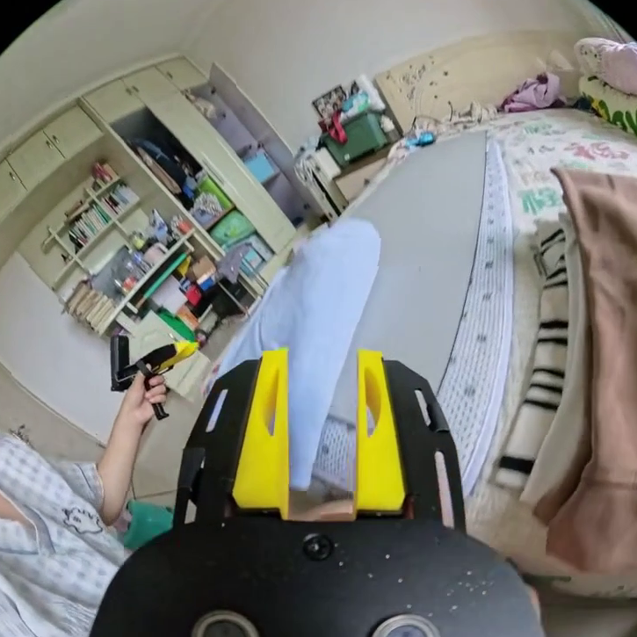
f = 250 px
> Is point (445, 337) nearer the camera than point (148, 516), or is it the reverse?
Point (445, 337) is closest.
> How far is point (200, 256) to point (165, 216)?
About 0.81 m.
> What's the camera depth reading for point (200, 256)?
Roughly 3.25 m.
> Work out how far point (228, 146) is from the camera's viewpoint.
3.23 m from the camera.
